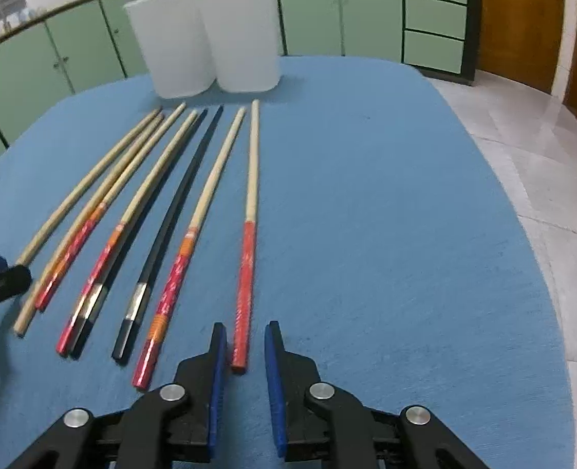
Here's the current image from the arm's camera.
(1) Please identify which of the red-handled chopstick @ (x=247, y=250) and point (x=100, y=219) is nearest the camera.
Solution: red-handled chopstick @ (x=247, y=250)
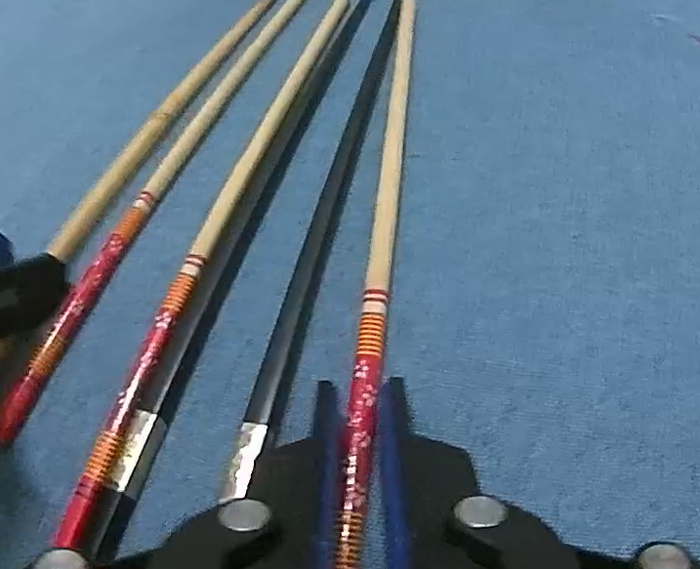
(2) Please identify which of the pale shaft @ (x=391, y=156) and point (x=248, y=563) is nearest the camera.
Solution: point (x=248, y=563)
